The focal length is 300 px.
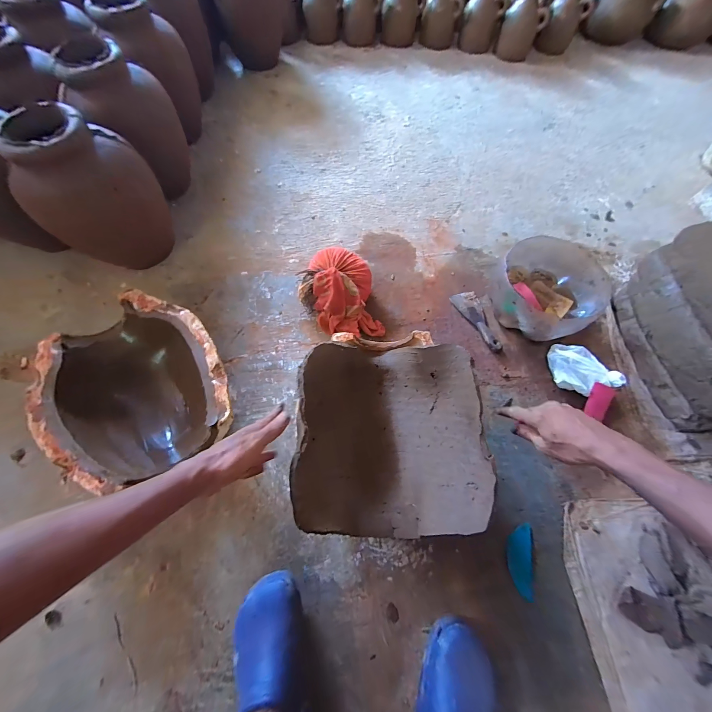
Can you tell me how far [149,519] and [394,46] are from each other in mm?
1866

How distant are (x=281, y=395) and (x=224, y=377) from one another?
0.149 m

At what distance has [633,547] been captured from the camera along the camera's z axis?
0.563m

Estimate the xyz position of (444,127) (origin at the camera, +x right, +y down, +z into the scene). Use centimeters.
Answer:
(32.2, -83.3, 109.9)

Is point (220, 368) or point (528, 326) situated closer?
point (220, 368)

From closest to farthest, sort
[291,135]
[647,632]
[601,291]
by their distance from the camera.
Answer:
1. [647,632]
2. [601,291]
3. [291,135]

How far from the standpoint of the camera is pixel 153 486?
0.997 ft

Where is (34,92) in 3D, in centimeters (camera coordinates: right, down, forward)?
(-76.5, -62.8, 71.9)

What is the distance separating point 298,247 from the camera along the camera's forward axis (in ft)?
2.791

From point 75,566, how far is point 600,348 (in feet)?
3.338

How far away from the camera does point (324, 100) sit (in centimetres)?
114.3

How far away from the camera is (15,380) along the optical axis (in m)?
0.689

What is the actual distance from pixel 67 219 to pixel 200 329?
34.8 centimetres

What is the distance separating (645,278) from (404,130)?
0.896 meters

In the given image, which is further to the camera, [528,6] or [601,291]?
[528,6]

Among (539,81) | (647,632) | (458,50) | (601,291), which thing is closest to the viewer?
(647,632)

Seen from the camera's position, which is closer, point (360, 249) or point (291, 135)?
point (360, 249)

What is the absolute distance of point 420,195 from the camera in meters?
0.944

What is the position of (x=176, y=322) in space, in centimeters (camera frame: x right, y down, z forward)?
(-34.7, -6.5, 58.5)

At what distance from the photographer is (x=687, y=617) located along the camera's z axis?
1.599 ft

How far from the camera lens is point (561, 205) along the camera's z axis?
0.961m

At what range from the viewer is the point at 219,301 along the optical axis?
2.537ft

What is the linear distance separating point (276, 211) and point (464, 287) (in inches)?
23.38
